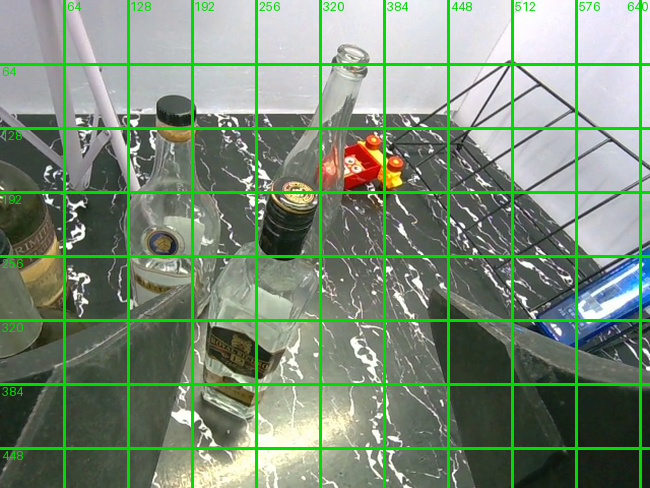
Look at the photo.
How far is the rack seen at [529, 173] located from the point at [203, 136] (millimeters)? 703 millimeters
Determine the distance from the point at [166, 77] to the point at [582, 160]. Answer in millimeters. 798 millimeters
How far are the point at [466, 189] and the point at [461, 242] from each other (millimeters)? 171 millimeters
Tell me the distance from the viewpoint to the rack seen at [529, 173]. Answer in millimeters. 887 millimeters
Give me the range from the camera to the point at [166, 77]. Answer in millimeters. 671 millimeters
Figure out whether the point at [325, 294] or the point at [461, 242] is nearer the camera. the point at [325, 294]
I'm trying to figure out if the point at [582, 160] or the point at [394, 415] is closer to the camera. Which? the point at [394, 415]
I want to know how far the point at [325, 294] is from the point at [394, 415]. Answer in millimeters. 173 millimeters
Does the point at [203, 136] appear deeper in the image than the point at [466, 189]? no
